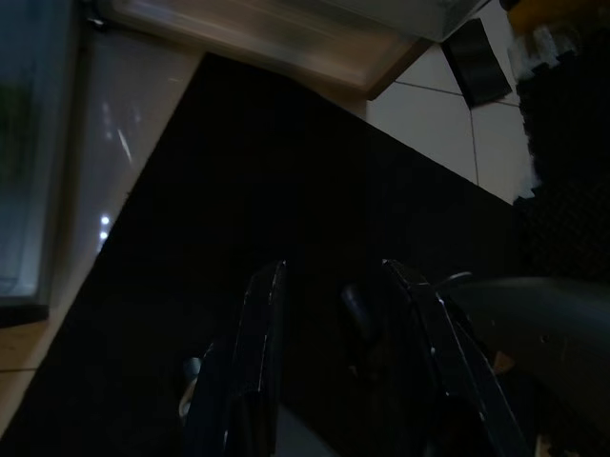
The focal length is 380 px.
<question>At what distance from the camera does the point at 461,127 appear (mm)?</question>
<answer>921</answer>
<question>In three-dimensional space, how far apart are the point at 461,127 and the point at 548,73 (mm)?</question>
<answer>324</answer>
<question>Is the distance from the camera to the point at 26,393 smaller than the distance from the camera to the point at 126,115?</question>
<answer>yes</answer>
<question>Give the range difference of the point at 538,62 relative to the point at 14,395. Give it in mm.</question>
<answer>476</answer>
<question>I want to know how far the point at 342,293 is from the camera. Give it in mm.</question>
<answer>702</answer>
